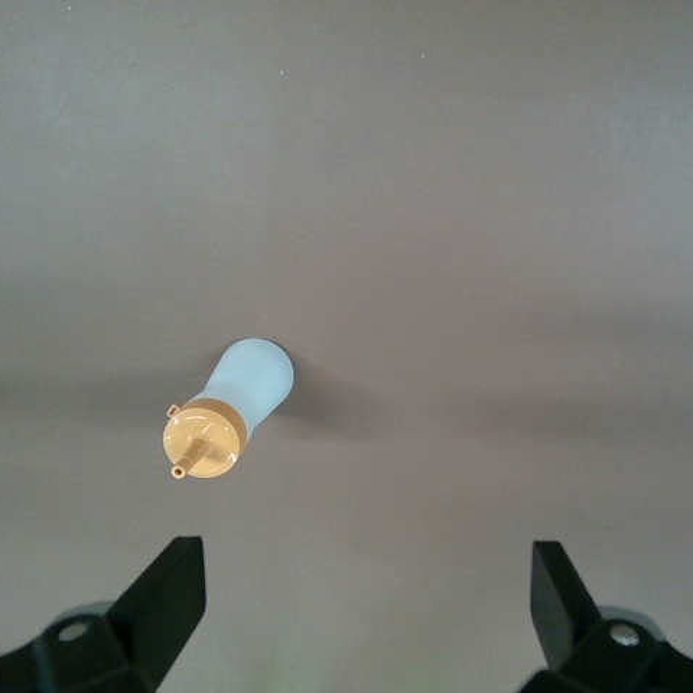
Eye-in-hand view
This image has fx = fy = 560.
> Euclidean distance, fingertips → the bottle? Answer in a sentence.
Measured at the fingertips, my distance to the bottle is 0.251 metres.
